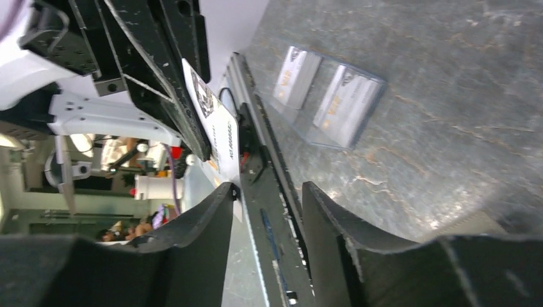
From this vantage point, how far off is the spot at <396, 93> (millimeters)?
295 mm
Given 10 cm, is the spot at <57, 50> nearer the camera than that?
no
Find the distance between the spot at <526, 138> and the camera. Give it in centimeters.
19.5 cm
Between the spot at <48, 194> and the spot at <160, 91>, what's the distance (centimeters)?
533.0 cm
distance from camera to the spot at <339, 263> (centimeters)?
6.3 cm
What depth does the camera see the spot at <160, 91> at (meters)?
0.159 m
